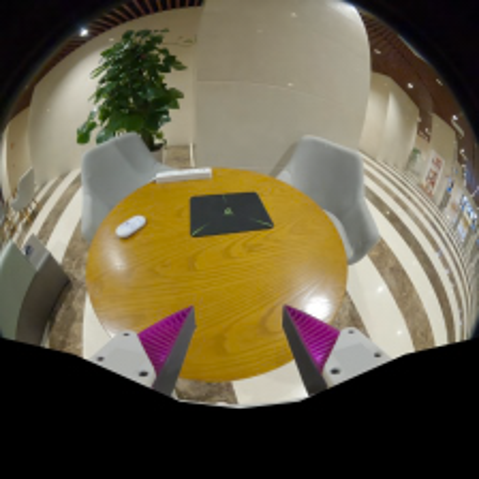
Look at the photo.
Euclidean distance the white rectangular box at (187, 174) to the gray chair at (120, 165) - 72cm
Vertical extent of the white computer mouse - 2cm
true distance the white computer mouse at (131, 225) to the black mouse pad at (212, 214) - 26cm
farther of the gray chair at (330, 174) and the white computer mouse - The gray chair
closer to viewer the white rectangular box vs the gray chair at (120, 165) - The white rectangular box
